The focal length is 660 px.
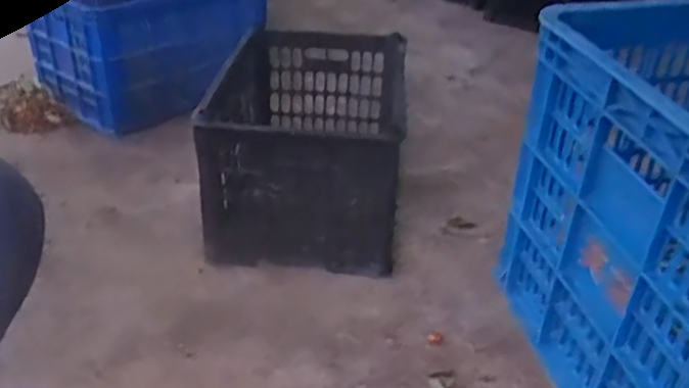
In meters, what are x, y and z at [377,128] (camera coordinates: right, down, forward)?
(0.076, -0.150, 1.516)

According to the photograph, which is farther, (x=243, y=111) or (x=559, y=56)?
(x=243, y=111)

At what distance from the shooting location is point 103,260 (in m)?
1.241

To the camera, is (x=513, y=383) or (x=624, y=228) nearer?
(x=624, y=228)

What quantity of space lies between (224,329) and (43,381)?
27.5 cm

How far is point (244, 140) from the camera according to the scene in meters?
1.122

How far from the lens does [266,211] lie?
1.179m

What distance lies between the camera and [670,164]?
0.445 m

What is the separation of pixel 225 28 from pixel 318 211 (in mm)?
719

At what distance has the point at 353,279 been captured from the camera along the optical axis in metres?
1.214

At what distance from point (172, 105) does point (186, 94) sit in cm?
4.5

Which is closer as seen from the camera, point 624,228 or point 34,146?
point 624,228

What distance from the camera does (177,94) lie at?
1628mm

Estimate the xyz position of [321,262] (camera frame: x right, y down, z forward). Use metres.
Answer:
(-0.042, 0.126, 1.213)

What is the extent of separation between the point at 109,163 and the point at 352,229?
0.691m

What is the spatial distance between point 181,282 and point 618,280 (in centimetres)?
82.0

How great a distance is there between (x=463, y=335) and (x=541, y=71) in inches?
25.02

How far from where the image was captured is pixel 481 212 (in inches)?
55.21

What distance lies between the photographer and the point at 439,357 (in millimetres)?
1073

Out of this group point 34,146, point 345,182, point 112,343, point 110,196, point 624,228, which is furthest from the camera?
point 34,146

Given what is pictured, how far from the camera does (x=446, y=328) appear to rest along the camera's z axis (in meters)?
1.121

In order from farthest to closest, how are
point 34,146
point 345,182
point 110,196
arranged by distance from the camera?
point 34,146
point 110,196
point 345,182

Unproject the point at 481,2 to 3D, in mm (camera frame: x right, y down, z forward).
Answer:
(470, -655, 2273)
